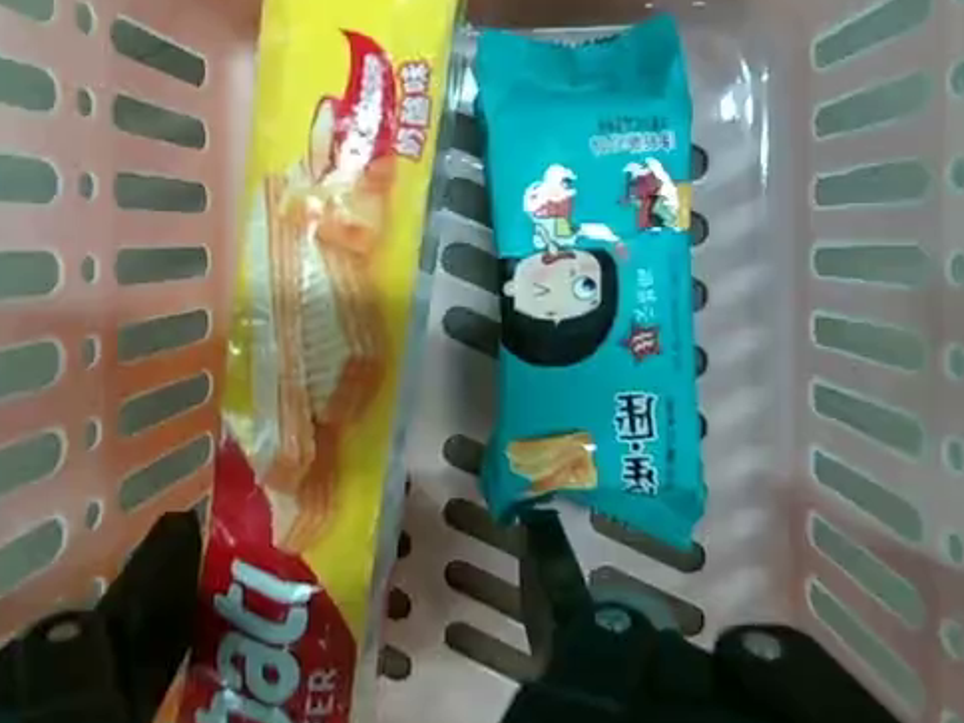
Q: If the yellow box seen at [337, 240] were slid straight up to the top edge of the photo, would it still be in the left half?
a) yes
b) no
A: a
Q: If the image centre were the origin and the x-axis pointed left, would the yellow box seen at [337, 240]'s x value be negative or positive?
a) positive
b) negative
A: a
